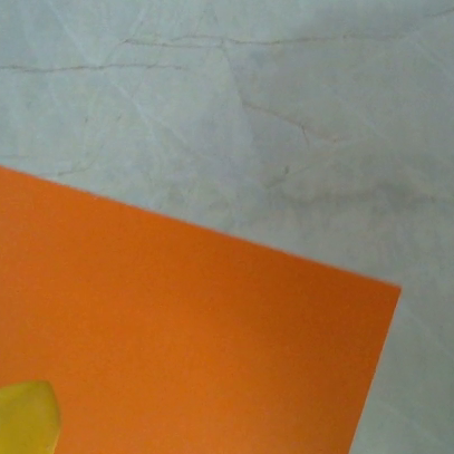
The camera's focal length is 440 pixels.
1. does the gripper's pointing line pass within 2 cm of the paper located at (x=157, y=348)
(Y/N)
N.
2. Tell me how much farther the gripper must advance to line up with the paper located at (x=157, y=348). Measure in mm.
35 mm.
